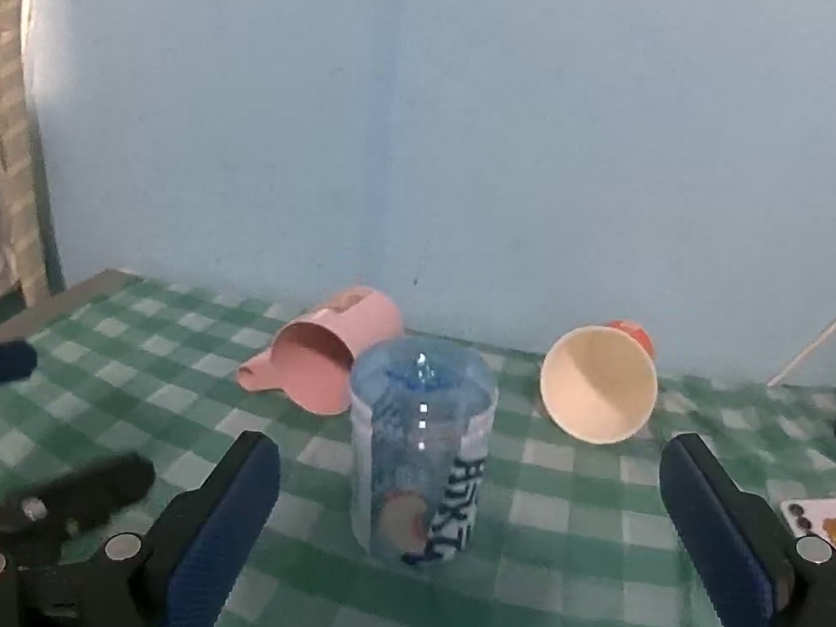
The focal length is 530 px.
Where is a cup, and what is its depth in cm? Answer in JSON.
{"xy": [311, 356], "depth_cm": 40.4}
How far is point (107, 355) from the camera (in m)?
0.380
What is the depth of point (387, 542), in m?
0.242
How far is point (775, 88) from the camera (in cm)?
38.3
